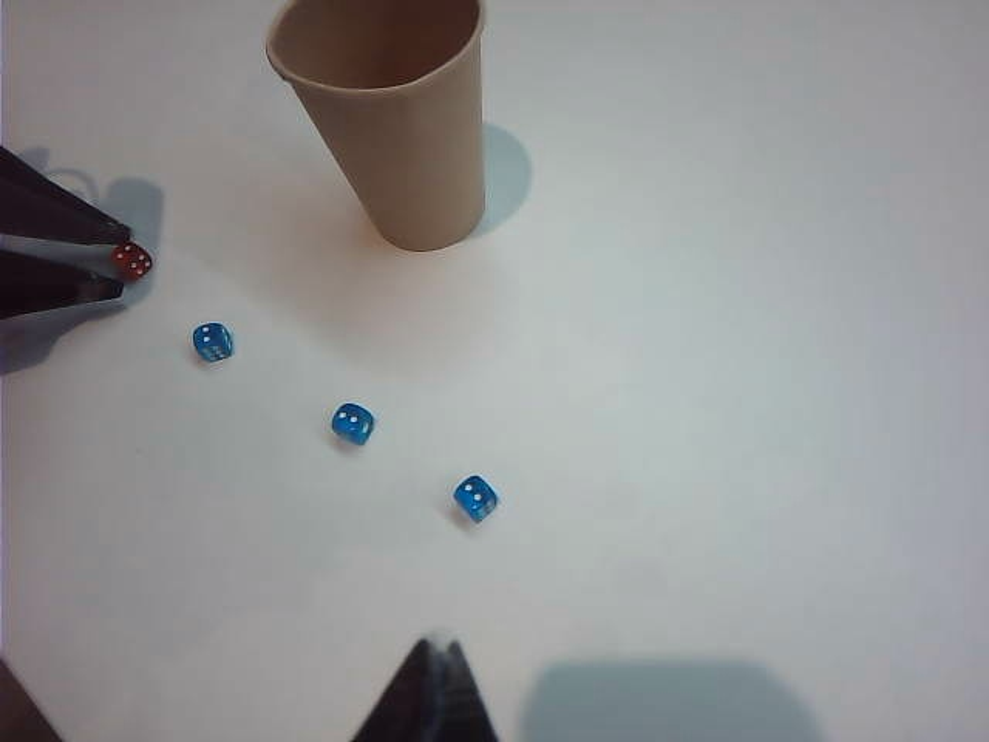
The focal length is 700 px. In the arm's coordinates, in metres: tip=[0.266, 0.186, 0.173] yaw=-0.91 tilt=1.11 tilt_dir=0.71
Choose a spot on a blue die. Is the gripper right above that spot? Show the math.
Blue die: at (475, 495)
Spot straight below the gripper: (517, 735)
Error right in the picture ≈ -0.015 m
Error up in the picture ≈ 0.071 m
Picture right, in the arm's axes = (cos(yaw), sin(yaw)) = (cos(-0.91), sin(-0.91)) = (0.614, -0.790)
Picture up, in the arm's axes = (-sin(yaw), cos(yaw)) = (0.790, 0.614)
Move = error right × picture right + error up × picture up = -0.015 × (0.614, -0.790) + 0.071 × (0.790, 0.614) = (0.047, 0.055) m
Target = tip + move = (0.266, 0.186) + (0.047, 0.055) = (0.313, 0.241) m
Distance to move = √(0.047² + 0.055²) = 0.072 m
Lined up (within 0.02 m)? 0.072 ≥ 0.02, so no
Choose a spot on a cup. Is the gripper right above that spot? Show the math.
Cup: at (382, 73)
Spot straight below the gripper: (517, 735)
Error right in the picture ≈ -0.054 m
Error up in the picture ≈ 0.234 m
Picture right, in the arm's axes = (cos(yaw), sin(yaw)) = (cos(-0.91), sin(-0.91)) = (0.614, -0.790)
Picture up, in the arm's axes = (-sin(yaw), cos(yaw)) = (0.790, 0.614)
Move = error right × picture right + error up × picture up = -0.054 × (0.614, -0.790) + 0.234 × (0.790, 0.614) = (0.152, 0.186) m
Target = tip + move = (0.266, 0.186) + (0.152, 0.186) = (0.418, 0.372) m
Distance to move = √(0.152² + 0.186²) = 0.240 m
Lined up (within 0.02 m)? 0.240 ≥ 0.02, so no
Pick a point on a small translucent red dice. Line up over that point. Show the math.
Small translucent red dice: at (132, 262)
Spot straight below the gripper: (517, 735)
Error right in the picture ≈ -0.172 m
Error up in the picture ≈ 0.182 m
Picture right, in the arm's axes = (cos(yaw), sin(yaw)) = (cos(-0.91), sin(-0.91)) = (0.614, -0.790)
Picture up, in the arm's axes = (-sin(yaw), cos(yaw)) = (0.790, 0.614)
Move = error right × picture right + error up × picture up = -0.172 × (0.614, -0.790) + 0.182 × (0.790, 0.614) = (0.038, 0.248) m
Target = tip + move = (0.266, 0.186) + (0.038, 0.248) = (0.304, 0.434) m
Distance to move = √(0.038² + 0.248²) = 0.251 m
Lined up already (within 0.02 m)? 0.251 ≥ 0.02, so no
